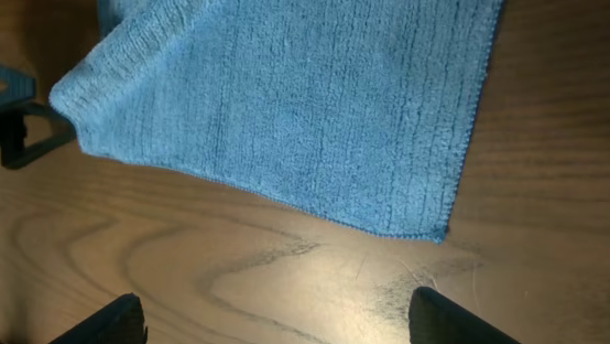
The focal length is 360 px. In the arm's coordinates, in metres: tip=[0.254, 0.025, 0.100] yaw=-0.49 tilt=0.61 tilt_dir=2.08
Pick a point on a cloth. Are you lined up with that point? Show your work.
Cloth: at (295, 94)
Where the gripper would land if it went straight down: (378, 231)
Error right in the picture ~ -0.051 m
Error up in the picture ~ 0.076 m
Picture right, in the arm's axes = (cos(yaw), sin(yaw)) = (cos(-0.49), sin(-0.49)) = (0.882, -0.471)
Picture up, in the arm's axes = (-sin(yaw), cos(yaw)) = (0.471, 0.882)
Move = error right * picture right + error up * picture up = -0.051 * (0.882, -0.471) + 0.076 * (0.471, 0.882) = (-0.009, 0.091) m
Target = tip + move = (0.254, 0.025) + (-0.009, 0.091) = (0.245, 0.116) m
Distance to move = sqrt((-0.009)**2 + 0.091**2) = 0.091 m
Lined up (within 0.02 m)? 0.091 >= 0.02, so no
